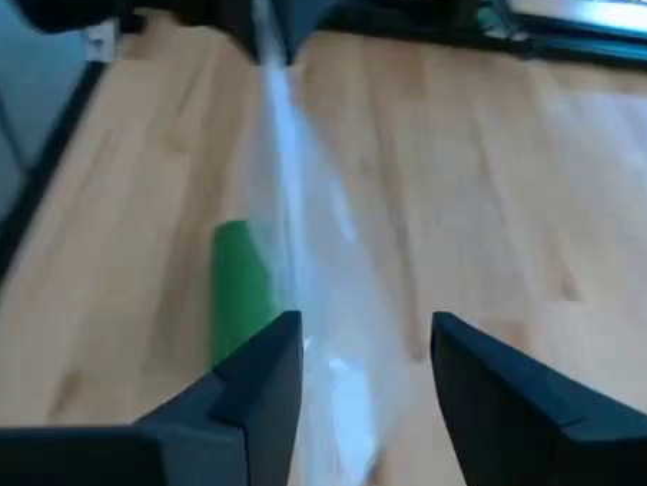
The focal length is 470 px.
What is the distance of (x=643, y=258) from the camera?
0.384m

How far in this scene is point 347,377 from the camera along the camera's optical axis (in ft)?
0.942

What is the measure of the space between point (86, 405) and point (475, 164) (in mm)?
361

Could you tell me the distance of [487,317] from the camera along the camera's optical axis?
327mm

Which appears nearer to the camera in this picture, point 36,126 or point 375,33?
point 36,126

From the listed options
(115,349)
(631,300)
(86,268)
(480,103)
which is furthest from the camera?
(480,103)

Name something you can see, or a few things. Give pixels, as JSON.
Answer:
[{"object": "clear plastic bag", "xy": [297, 235]}]

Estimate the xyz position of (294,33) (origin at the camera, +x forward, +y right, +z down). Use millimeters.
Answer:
(117, -7, -53)

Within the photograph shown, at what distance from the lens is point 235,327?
0.260 m

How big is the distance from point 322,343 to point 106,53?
13.88 inches

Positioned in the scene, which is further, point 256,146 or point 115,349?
point 256,146

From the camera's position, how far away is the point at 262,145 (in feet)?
1.325

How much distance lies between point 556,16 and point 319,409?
601mm

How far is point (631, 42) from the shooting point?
59.4 centimetres

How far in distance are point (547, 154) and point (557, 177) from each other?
31mm

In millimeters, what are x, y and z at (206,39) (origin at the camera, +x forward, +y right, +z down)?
(489, -123, -214)

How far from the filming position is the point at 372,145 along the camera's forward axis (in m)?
0.423

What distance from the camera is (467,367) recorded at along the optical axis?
3.25 inches
